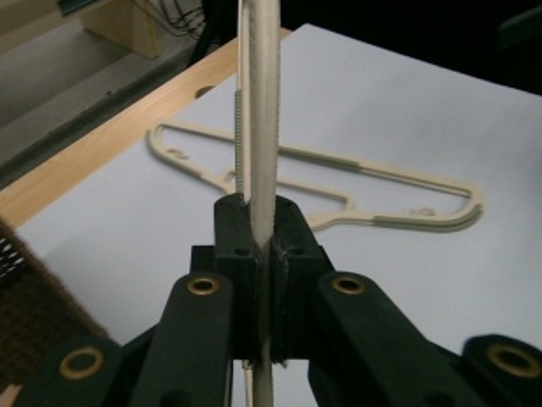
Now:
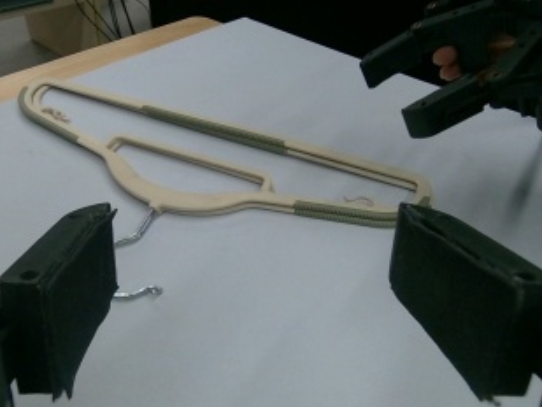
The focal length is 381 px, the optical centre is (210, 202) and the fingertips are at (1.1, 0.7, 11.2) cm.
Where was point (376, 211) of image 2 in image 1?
[437, 220]
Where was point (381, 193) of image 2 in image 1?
[440, 203]
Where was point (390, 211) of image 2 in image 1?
[448, 219]
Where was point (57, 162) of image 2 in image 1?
[190, 195]
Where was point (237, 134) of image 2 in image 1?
[321, 158]
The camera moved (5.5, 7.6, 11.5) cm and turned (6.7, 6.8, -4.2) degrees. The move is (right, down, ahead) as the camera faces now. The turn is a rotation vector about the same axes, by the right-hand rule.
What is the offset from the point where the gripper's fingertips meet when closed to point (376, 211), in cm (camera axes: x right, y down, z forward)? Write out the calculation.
In image 1: (437, 220)
Lens distortion: small
Without the rotation = (437, 220) rotated by (-6.7, -6.8, 4.2) degrees = (379, 277)
Parallax in y = 277 − 211 = 66 px
Pixels from centre = 277 − 202 = 75 px
Depth = (focal length × move down − pixels from centre × move ahead) / parallax = (381 × 7.6 − 75 × 11.5) / 66 = (2895.6 − 862.5) / 66 = 2033.1 / 66 = 30.8 cm
Right of the camera = (x − centre x) × depth / focal length = (376 − 210) × 30.8 / 381 = 13.4 cm
Down from the camera = (y − centre y) × depth / focal length = (211 − 202) × 30.8 / 381 = 0.7 cm
Offset = (right, down, depth) − fingertips = (13.4, 0.7, 30.8) − (1.1, 0.7, 11.2) = (12.3, 0.0, 19.6) cm
Would closing now pinch that exact spot? no
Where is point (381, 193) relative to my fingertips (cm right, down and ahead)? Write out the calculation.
In image 1: (440, 203)
Lens distortion: small
Without the rotation = (440, 203) rotated by (-6.7, -6.8, 4.2) degrees = (382, 261)
Parallax in y = 261 − 193 = 68 px
Pixels from centre = 261 − 202 = 59 px
Depth = (focal length × move down − pixels from centre × move ahead) / parallax = (381 × 7.6 − 59 × 11.5) / 68 = (2895.6 − 678.5) / 68 = 2217.1 / 68 = 32.6 cm
Right of the camera = (x − centre x) × depth / focal length = (381 − 210) × 32.6 / 381 = 14.6 cm
Down from the camera = (y − centre y) × depth / focal length = (193 − 202) × 32.6 / 381 = -0.8 cm
Offset = (right, down, depth) − fingertips = (14.6, -0.8, 32.6) − (1.1, 0.7, 11.2) = (13.5, -1.5, 21.4) cm
Would closing now pinch that exact spot? no
